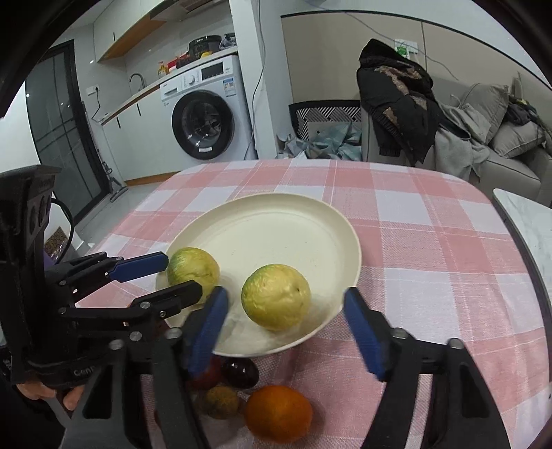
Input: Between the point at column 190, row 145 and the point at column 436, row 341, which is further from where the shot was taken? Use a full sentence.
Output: For the point at column 436, row 341 versus the point at column 190, row 145, the deeper object is the point at column 190, row 145.
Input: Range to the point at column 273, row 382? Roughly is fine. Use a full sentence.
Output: The distance between the lens and the point at column 273, row 382 is 12 cm.
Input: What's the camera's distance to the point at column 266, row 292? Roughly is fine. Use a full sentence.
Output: Seen from the camera, the point at column 266, row 292 lies at a depth of 13 cm.
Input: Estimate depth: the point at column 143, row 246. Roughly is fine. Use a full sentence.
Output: In camera coordinates, the point at column 143, row 246 has a depth of 26 cm.
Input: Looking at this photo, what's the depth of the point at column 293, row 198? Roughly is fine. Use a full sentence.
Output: The camera depth at the point at column 293, row 198 is 25 cm.
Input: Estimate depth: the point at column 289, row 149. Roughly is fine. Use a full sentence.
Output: The camera sees the point at column 289, row 149 at a depth of 119 cm.
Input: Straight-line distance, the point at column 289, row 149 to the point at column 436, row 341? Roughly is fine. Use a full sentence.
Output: A straight line from the point at column 289, row 149 to the point at column 436, row 341 would be 124 cm long.
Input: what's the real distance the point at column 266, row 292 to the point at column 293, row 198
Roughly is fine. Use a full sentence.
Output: The direct distance between the point at column 266, row 292 and the point at column 293, row 198 works out to 15 cm.
